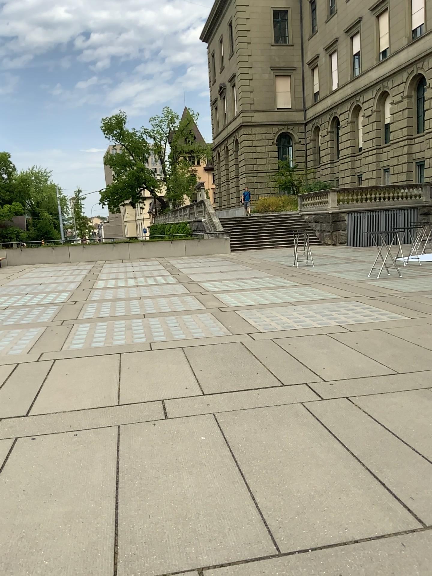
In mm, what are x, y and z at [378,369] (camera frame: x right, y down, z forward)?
(1576, 809, 4684)

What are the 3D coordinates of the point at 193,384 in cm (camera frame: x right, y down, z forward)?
(-22, 92, 448)

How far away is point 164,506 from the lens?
2.59 meters

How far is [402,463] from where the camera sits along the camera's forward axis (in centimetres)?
293

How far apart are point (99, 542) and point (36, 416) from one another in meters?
1.80

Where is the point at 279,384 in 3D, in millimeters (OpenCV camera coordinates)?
(569, 903, 4391)

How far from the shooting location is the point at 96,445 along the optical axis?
3.35 m

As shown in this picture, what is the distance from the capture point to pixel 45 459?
3.18 metres

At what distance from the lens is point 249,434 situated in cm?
342

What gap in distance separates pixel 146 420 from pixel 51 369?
1720 mm

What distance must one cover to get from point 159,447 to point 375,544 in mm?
1540

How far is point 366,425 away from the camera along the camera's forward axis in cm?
349

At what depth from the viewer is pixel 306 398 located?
4051mm

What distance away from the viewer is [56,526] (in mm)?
2453

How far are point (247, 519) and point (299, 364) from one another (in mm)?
2627

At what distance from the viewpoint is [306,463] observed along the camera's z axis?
2973 millimetres
